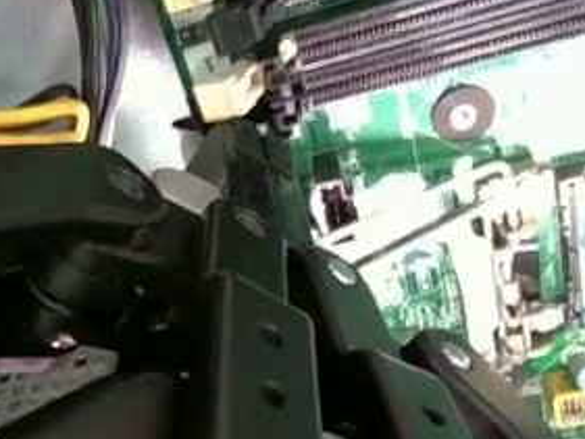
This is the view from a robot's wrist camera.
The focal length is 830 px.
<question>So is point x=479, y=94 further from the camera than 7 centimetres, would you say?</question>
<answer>Yes</answer>
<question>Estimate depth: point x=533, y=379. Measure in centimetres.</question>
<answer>21.0 centimetres</answer>
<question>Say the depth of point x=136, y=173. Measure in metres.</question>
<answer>0.122 metres</answer>
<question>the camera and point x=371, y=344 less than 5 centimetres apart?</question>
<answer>No</answer>
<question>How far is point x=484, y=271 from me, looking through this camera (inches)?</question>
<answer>7.3 inches</answer>
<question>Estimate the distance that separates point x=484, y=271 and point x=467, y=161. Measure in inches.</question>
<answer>1.0 inches</answer>
